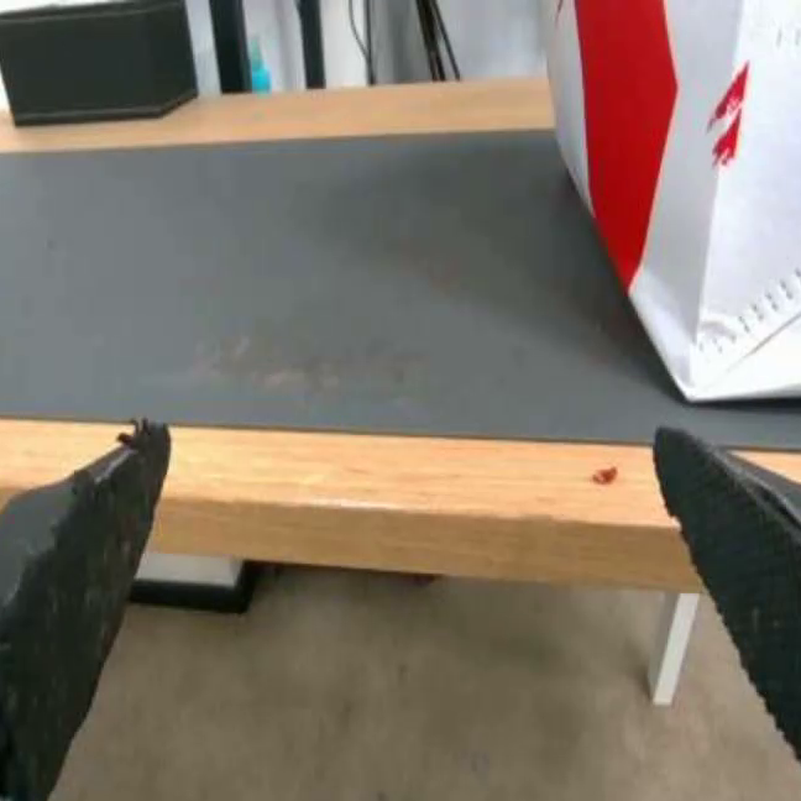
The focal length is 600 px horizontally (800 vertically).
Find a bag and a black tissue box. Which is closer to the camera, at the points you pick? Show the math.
Bag: at (764, 150), depth ~ 21.5 cm
Black tissue box: at (97, 59), depth ~ 70.5 cm
Compare the depths: 21.5 < 70.5
Closer: bag
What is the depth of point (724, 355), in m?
0.244
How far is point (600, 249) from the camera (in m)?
0.359
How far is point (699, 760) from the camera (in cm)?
101.5
